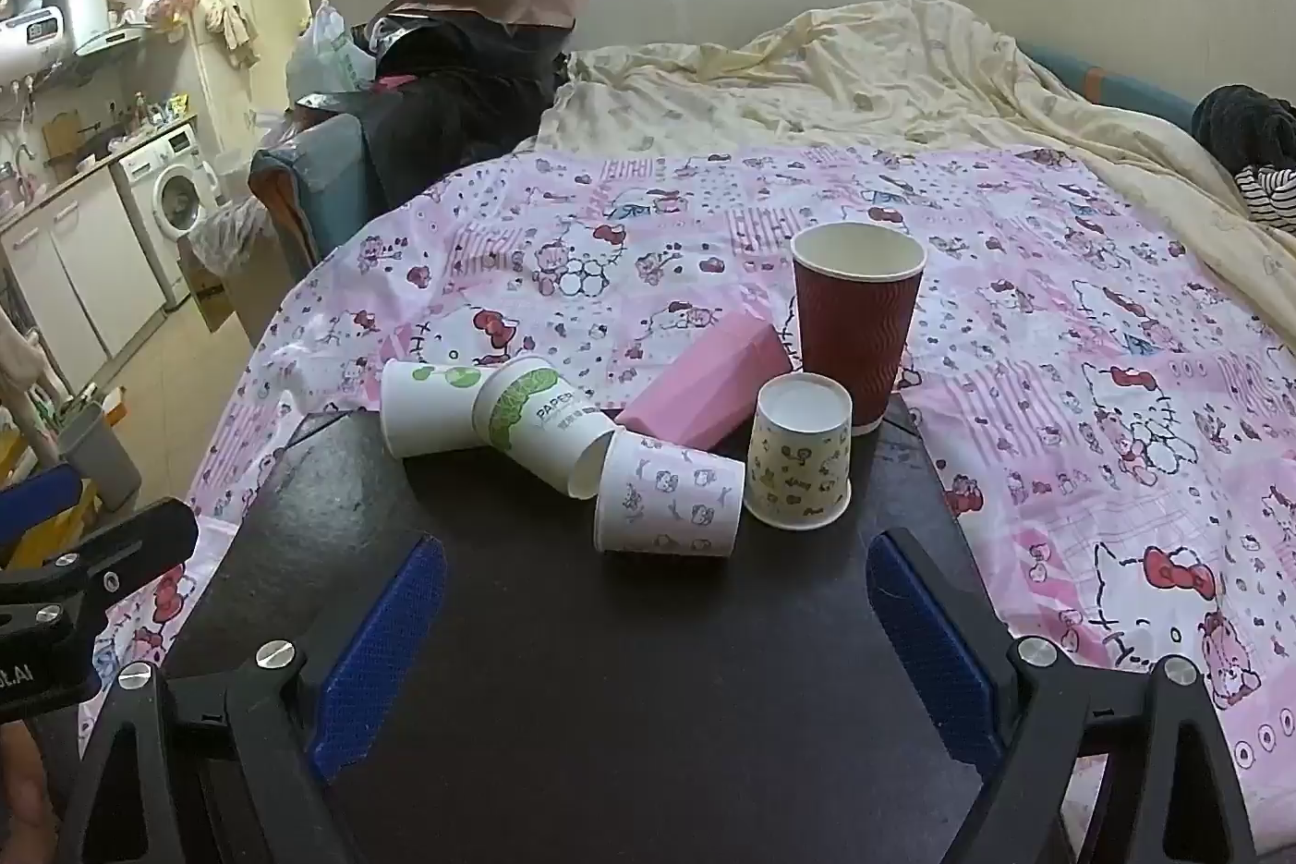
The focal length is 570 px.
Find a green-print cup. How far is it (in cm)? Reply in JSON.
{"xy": [544, 426], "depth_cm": 32.8}
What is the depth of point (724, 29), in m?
1.442
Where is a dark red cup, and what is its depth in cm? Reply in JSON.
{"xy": [855, 328], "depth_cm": 31.8}
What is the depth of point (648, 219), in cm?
66.6
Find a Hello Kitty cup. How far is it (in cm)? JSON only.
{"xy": [670, 495], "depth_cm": 27.9}
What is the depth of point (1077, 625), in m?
0.219
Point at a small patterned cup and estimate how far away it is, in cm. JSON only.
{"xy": [800, 451], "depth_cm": 29.2}
